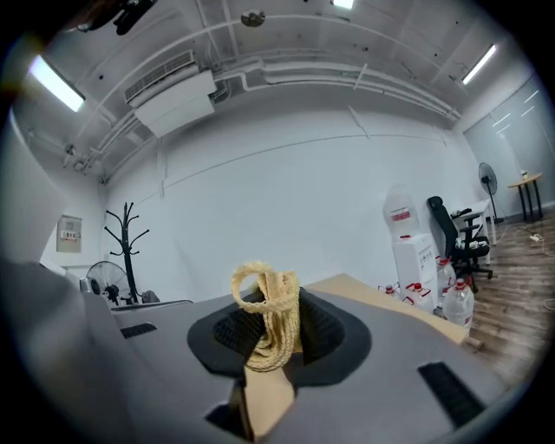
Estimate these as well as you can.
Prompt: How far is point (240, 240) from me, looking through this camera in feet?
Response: 4.1 feet.

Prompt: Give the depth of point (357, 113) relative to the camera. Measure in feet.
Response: 5.0 feet.

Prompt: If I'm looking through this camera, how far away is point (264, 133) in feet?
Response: 4.8 feet.

